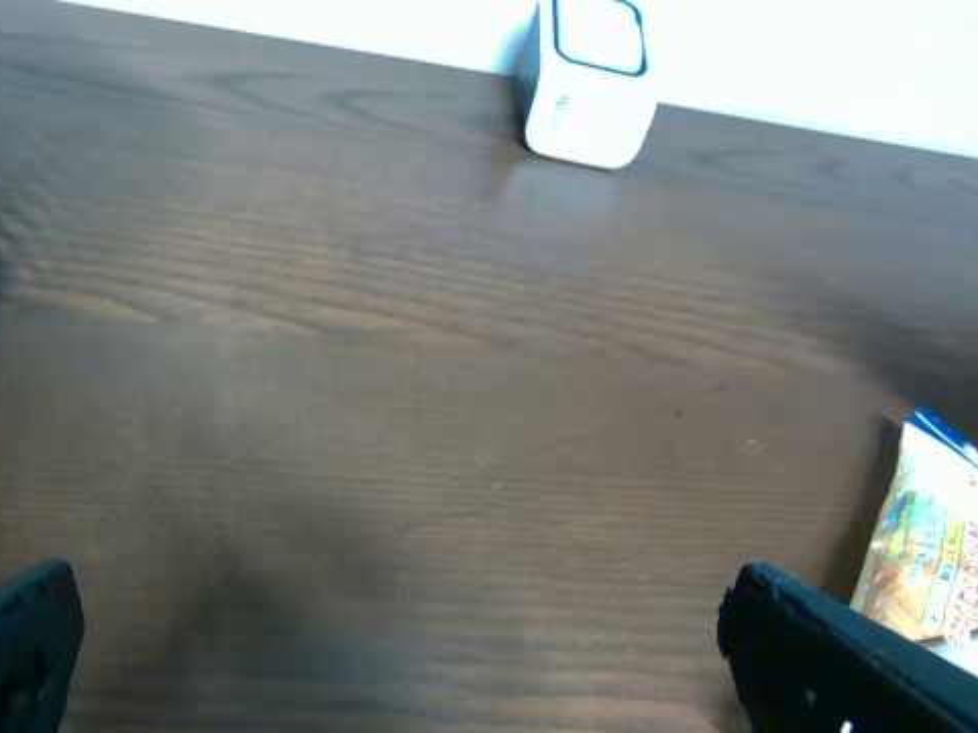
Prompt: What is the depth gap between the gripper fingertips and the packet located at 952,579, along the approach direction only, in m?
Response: 0.118 meters.

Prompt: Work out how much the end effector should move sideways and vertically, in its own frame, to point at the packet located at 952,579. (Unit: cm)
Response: 21.2 centimeters right, 10.9 centimeters down.

